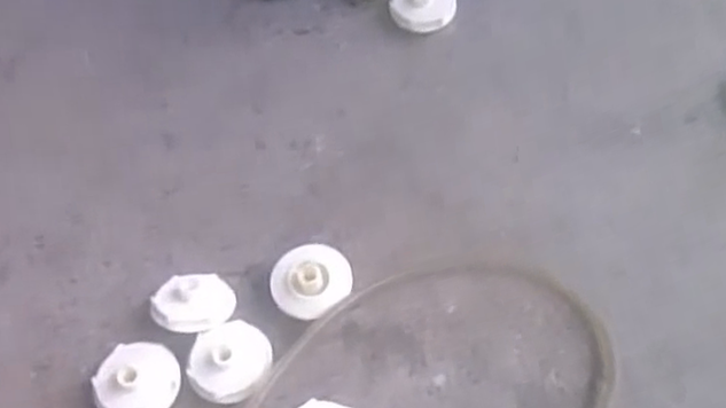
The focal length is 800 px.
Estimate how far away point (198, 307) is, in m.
0.54
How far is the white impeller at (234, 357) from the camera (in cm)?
53.5
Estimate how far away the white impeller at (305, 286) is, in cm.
56.3
